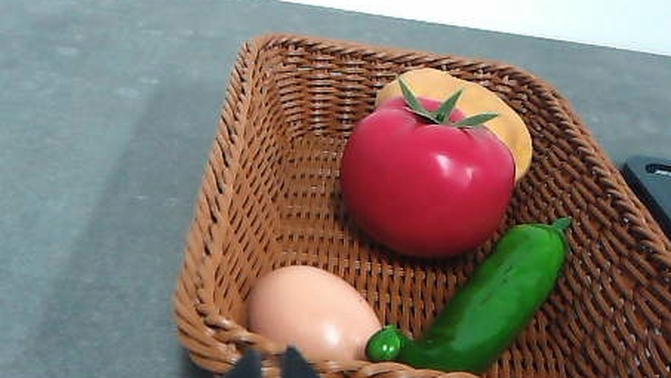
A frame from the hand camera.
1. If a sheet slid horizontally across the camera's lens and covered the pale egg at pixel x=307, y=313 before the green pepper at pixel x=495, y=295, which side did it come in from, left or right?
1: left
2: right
1
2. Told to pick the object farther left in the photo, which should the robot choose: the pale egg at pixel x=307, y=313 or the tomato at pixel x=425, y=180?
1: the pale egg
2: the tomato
1
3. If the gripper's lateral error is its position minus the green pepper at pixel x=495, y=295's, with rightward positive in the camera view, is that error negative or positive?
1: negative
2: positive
1
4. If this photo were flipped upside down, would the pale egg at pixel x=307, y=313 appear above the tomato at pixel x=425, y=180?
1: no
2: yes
2
